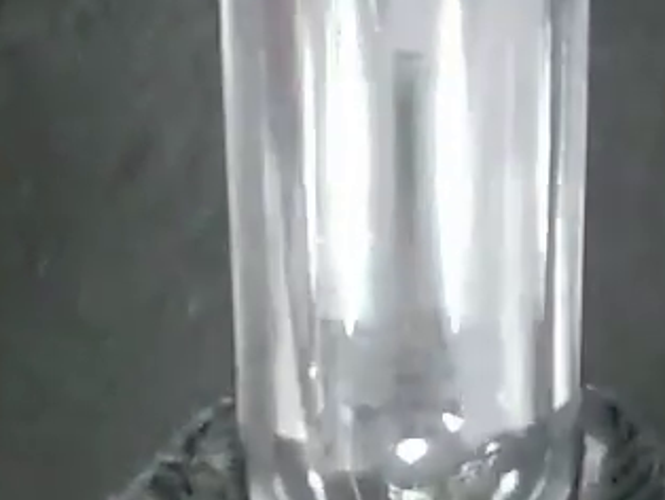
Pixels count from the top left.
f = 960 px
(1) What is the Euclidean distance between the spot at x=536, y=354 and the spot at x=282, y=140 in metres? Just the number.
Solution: 0.038
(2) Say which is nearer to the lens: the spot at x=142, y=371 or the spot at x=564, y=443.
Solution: spot at x=564, y=443
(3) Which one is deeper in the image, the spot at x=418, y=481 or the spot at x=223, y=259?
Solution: spot at x=223, y=259
